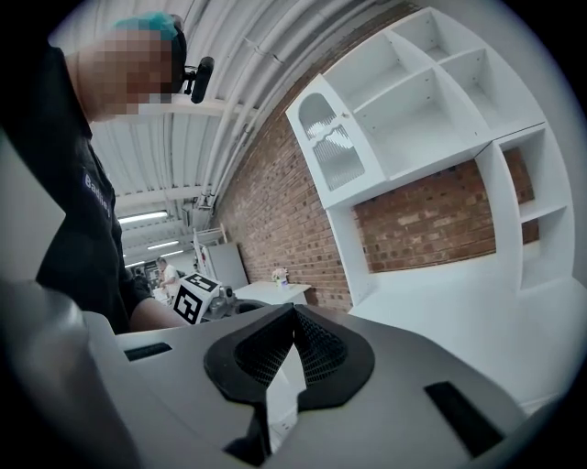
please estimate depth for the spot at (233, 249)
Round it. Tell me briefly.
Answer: It's about 231 centimetres away.
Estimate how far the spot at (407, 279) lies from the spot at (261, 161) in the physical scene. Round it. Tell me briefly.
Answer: ~169 centimetres
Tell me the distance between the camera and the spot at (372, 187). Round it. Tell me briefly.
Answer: It's 46 centimetres away.
